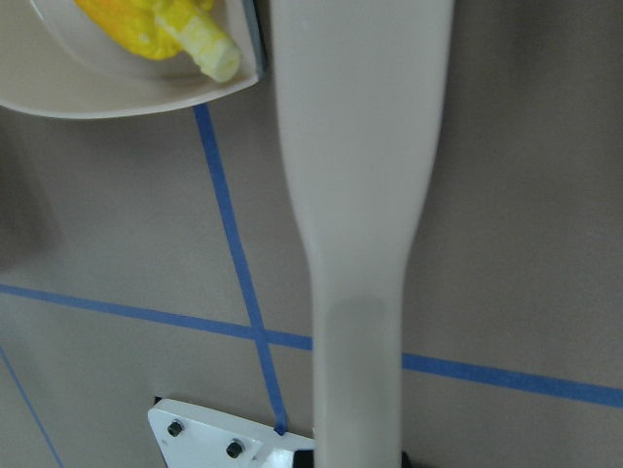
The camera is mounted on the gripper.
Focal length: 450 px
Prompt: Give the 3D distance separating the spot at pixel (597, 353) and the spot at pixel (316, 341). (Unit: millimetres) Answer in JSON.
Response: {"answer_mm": 138}

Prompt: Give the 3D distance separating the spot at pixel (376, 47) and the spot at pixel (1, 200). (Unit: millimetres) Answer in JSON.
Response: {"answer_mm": 388}

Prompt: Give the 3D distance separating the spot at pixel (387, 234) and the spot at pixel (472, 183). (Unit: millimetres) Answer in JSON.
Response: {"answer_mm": 89}

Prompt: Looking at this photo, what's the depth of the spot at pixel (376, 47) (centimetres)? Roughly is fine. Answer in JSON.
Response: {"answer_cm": 10}

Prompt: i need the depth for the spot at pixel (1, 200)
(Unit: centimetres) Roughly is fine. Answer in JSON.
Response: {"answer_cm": 38}

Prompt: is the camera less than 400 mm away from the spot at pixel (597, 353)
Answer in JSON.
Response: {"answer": true}

